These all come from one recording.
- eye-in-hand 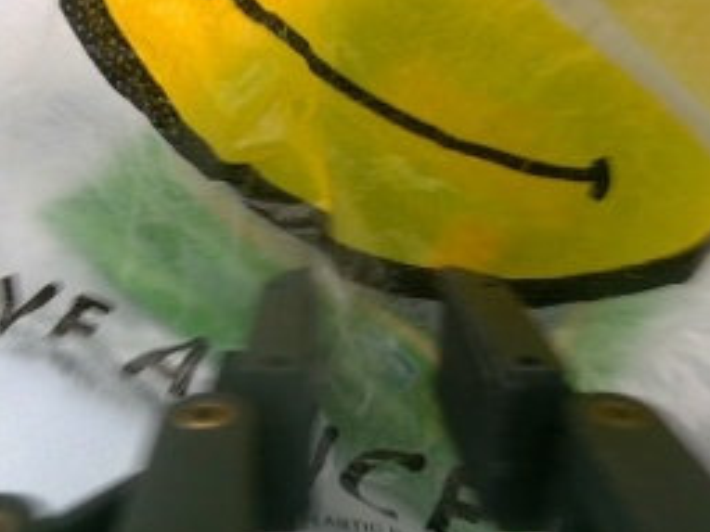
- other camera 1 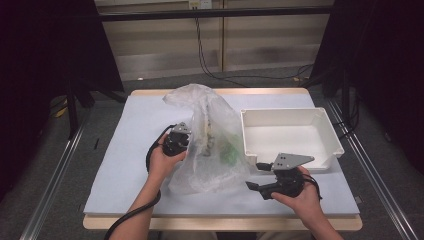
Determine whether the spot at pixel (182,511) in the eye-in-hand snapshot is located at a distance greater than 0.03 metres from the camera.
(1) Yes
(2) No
(1)
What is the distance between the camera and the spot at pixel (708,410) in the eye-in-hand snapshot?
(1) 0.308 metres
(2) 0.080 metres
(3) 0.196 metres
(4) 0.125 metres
(4)
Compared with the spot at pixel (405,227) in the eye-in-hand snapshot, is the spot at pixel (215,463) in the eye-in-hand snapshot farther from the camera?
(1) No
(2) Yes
(1)
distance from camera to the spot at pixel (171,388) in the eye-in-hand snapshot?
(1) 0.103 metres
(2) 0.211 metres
(1)
